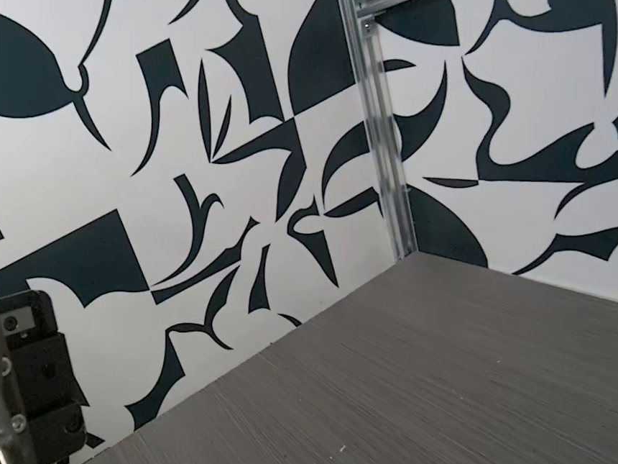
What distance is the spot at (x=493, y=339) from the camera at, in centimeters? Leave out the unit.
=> 70.0
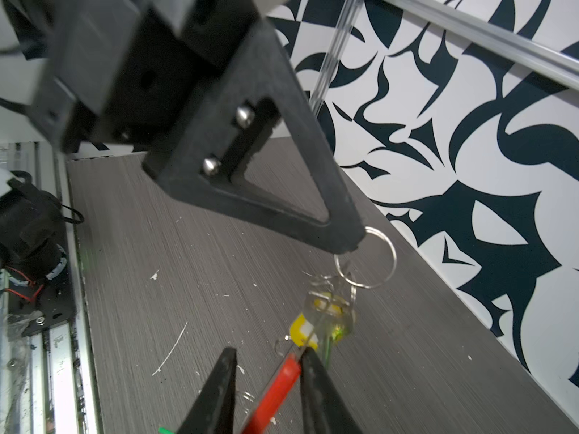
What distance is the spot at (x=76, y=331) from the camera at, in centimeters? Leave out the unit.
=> 32.1
